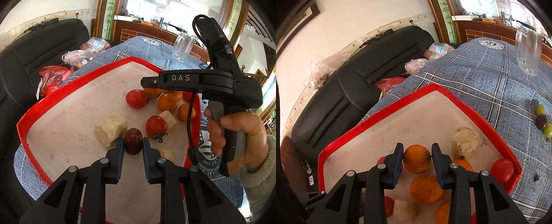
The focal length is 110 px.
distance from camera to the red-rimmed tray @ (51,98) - 116 millimetres
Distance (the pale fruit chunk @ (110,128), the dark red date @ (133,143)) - 29 millimetres
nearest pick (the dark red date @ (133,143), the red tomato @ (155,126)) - the dark red date
